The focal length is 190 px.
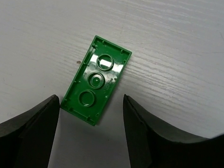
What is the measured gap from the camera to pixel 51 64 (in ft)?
0.518

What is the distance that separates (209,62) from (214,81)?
0.050 feet

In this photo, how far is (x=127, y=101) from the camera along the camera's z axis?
0.444 feet

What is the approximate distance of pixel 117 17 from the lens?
0.509ft

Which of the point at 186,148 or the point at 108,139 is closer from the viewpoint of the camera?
the point at 186,148

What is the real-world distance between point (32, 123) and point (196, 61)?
0.128 metres

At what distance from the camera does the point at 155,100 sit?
15.1 centimetres

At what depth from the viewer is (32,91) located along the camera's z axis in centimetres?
15.8

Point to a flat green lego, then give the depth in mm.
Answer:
(96, 79), 149 mm

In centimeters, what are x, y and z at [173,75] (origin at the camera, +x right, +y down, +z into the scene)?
(4.9, -0.7, 15.1)

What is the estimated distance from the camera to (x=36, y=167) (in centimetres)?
9.5

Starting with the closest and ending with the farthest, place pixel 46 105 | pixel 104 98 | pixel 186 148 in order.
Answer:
pixel 186 148 → pixel 46 105 → pixel 104 98

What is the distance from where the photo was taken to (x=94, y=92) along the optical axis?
14.8 cm

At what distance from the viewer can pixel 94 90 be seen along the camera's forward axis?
14.8 cm

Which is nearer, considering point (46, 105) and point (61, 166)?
point (46, 105)

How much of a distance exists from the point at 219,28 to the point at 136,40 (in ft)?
0.211

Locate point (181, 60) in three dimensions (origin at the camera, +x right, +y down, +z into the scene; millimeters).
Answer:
(55, -19, 151)
